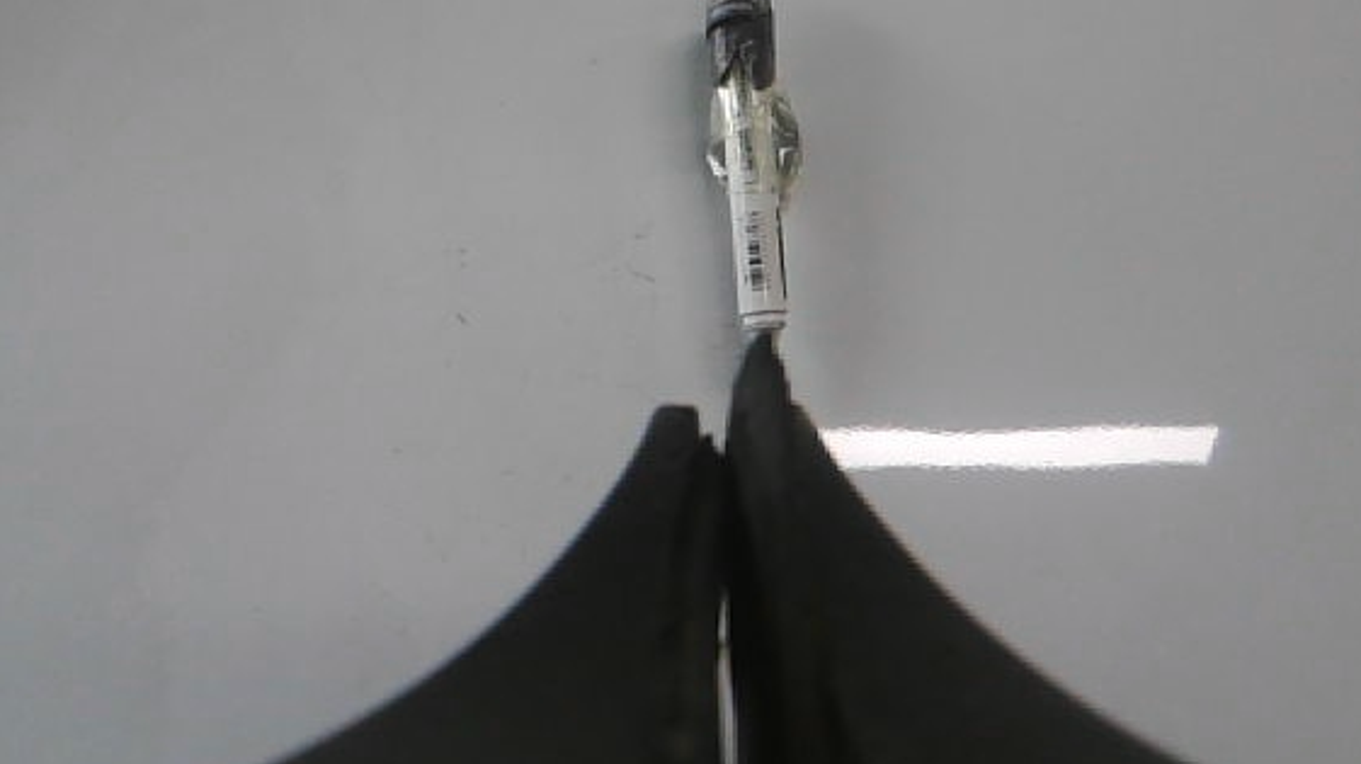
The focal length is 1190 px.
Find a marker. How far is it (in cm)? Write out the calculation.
Location: (753, 163)
Edge pixels: (709, 144), (799, 144)
Span in pixels = 799 − 709 = 90 px
True span ≈ 2.9 cm
Distance from the camera = focal length × true span ÷ span in pixels = 1190 × 2.9 ÷ 90 = 38.3 cm
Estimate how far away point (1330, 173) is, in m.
0.381
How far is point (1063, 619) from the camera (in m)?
0.347
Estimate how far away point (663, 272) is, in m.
0.374
